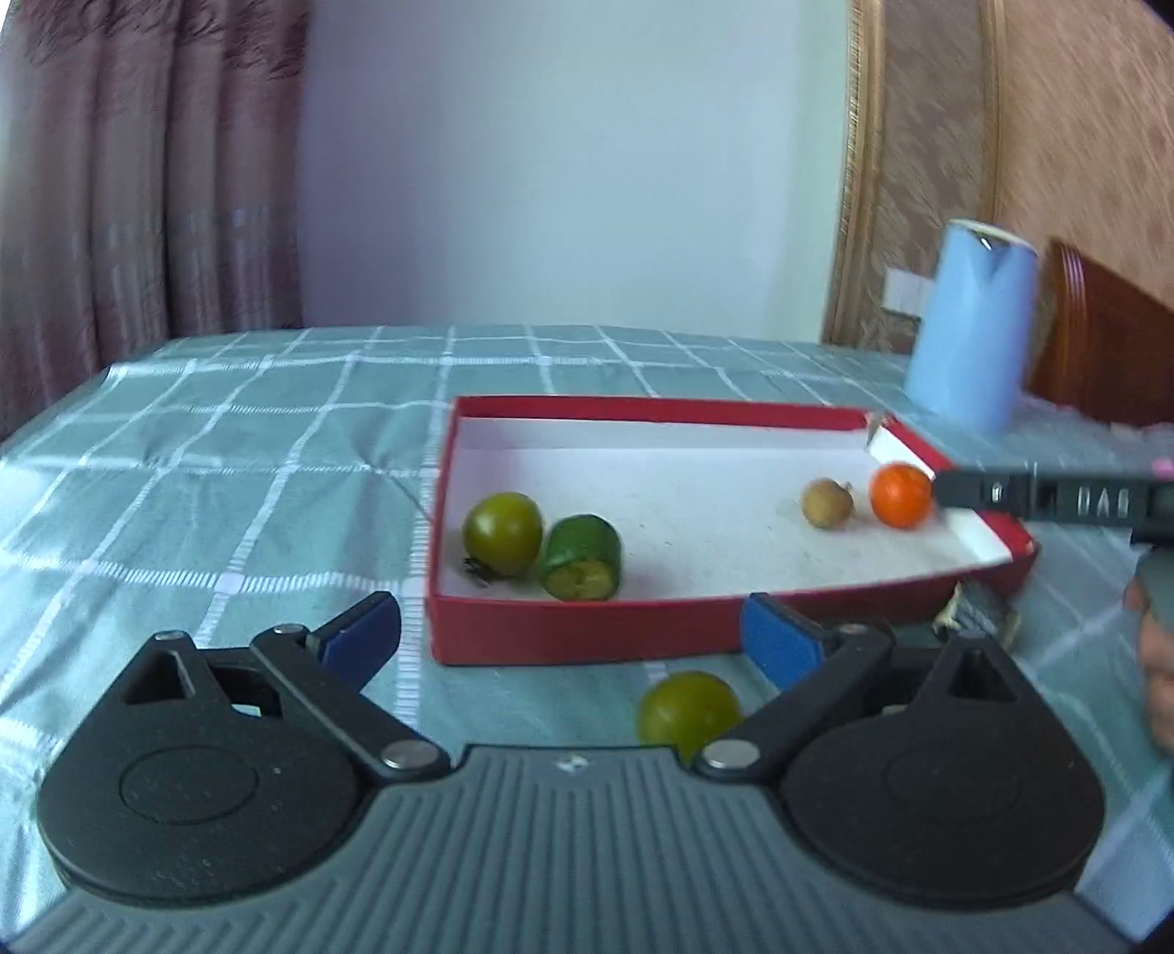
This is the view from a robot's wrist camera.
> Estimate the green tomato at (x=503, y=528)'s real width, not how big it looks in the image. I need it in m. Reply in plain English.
The real width of the green tomato at (x=503, y=528) is roughly 0.033 m.
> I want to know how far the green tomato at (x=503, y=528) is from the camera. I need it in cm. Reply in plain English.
The green tomato at (x=503, y=528) lies at roughly 22.0 cm from the camera.
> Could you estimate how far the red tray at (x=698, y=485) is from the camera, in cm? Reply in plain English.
Seen from the camera, the red tray at (x=698, y=485) lies at a depth of 31.9 cm.
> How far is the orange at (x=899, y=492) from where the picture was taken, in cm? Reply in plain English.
The camera sees the orange at (x=899, y=492) at a depth of 28.2 cm.
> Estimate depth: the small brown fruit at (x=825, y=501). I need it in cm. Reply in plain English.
The z-distance from the camera to the small brown fruit at (x=825, y=501) is 27.9 cm.
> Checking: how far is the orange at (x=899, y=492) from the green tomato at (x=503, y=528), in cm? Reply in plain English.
The distance from the orange at (x=899, y=492) to the green tomato at (x=503, y=528) is 23.0 cm.
